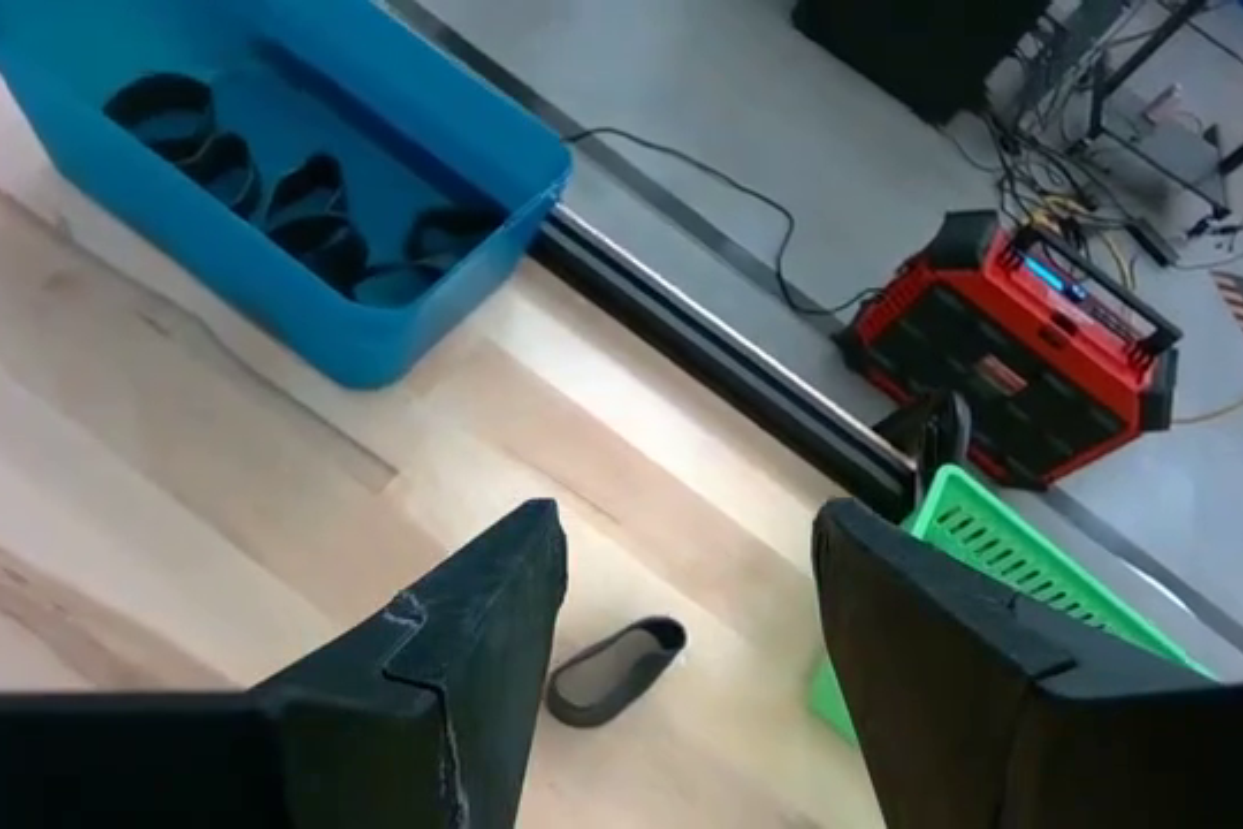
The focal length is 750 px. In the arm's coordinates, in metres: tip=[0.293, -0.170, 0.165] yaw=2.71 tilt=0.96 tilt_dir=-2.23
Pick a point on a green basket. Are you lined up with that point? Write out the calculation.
Green basket: pixel (1007, 544)
Going straight down, the gripper lands at: (498, 729)
Gap right in the picture ≈ 0.201 m
Gap up in the picture ≈ 0.077 m
Picture right, in the arm's axes = (cos(yaw), sin(yaw)) = (cos(2.71), sin(2.71)) = (-0.908, 0.418)
Picture up, in the arm's axes = (-sin(yaw), cos(yaw)) = (-0.418, -0.908)
Move = gap right × picture right + gap up × picture up = 0.201 × (-0.908, 0.418) + 0.077 × (-0.418, -0.908) = (-0.215, 0.014) m
Target = tip + move = (0.293, -0.170) + (-0.215, 0.014) = (0.078, -0.156) m
Distance to move = √((-0.215)² + 0.014²) = 0.215 m
Lined up (within 0.02 m)? 0.215 ≥ 0.02, so no
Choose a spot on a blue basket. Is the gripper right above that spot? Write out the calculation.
Blue basket: pixel (291, 187)
Going straight down, the gripper lands at: (498, 729)
Gap right in the picture ≈ -0.110 m
Gap up in the picture ≈ 0.200 m
Picture right, in the arm's axes = (cos(yaw), sin(yaw)) = (cos(2.71), sin(2.71)) = (-0.908, 0.418)
Picture up, in the arm's axes = (-sin(yaw), cos(yaw)) = (-0.418, -0.908)
Move = gap right × picture right + gap up × picture up = -0.110 × (-0.908, 0.418) + 0.200 × (-0.418, -0.908) = (0.016, -0.228) m
Target = tip + move = (0.293, -0.170) + (0.016, -0.228) = (0.309, -0.398) m
Distance to move = √(0.016² + (-0.228)²) = 0.229 m
Lined up (within 0.02 m)? 0.229 ≥ 0.02, so no
